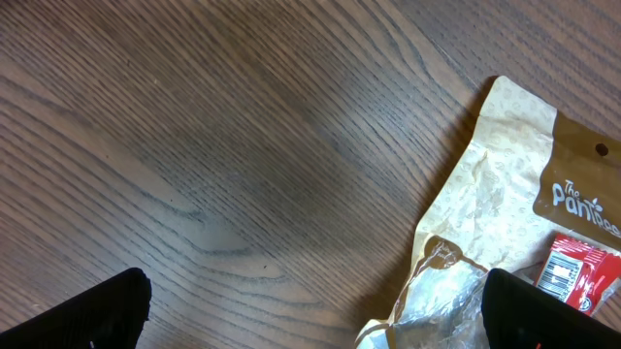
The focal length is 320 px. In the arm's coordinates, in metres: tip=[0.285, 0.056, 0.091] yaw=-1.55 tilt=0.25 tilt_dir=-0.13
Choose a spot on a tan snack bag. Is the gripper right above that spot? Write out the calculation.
Tan snack bag: at (529, 189)
Going straight down, the gripper lands at: (303, 197)
Gap right in the picture ~ 0.122 m
Gap up in the picture ~ 0.010 m
Picture right, in the arm's axes = (cos(yaw), sin(yaw)) = (cos(-1.55), sin(-1.55)) = (0.021, -1.000)
Picture up, in the arm's axes = (-sin(yaw), cos(yaw)) = (1.000, 0.021)
Move = gap right * picture right + gap up * picture up = 0.122 * (0.021, -1.000) + 0.010 * (1.000, 0.021) = (0.013, -0.122) m
Goal = tip + move = (0.285, 0.056) + (0.013, -0.122) = (0.298, -0.066) m
Length of the move = sqrt(0.013**2 + (-0.122)**2) = 0.123 m
Lined up (within 0.02 m)? 0.123 >= 0.02, so no
